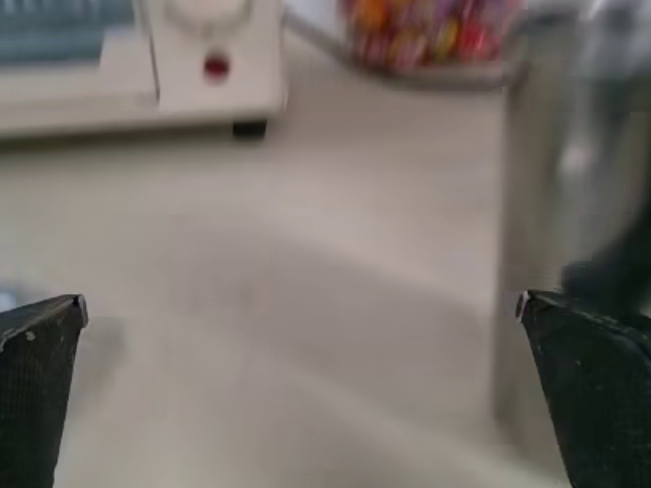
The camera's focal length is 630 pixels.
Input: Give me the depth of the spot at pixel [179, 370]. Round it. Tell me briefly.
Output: Estimated at 17 cm.
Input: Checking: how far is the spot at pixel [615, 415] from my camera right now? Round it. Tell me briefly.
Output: Estimated at 8 cm.
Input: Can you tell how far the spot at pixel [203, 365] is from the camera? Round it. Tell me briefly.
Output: About 17 cm.
